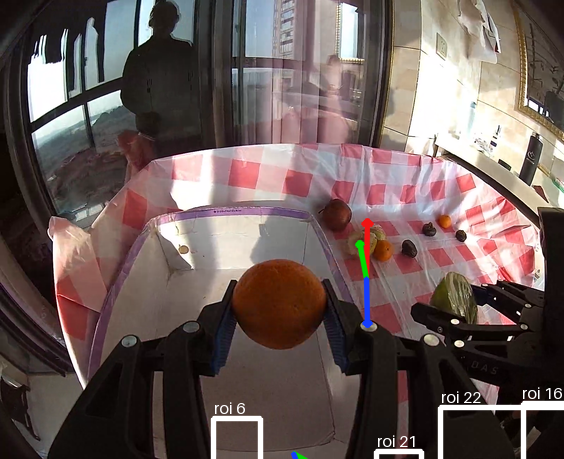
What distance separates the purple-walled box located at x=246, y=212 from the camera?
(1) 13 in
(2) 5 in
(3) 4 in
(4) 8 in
(1) 13 in

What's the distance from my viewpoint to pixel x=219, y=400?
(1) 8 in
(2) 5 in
(1) 8 in

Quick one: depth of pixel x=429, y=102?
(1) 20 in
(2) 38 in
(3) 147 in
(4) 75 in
(1) 20 in

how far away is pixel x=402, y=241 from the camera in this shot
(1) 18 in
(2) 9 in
(1) 18 in

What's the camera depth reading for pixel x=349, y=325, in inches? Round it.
3 in.

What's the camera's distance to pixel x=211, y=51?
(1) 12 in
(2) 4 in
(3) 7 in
(1) 12 in

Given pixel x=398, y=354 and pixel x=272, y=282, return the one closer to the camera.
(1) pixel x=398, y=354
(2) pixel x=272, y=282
(1) pixel x=398, y=354

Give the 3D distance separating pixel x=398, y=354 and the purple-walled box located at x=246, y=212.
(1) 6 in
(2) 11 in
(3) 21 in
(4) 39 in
(2) 11 in

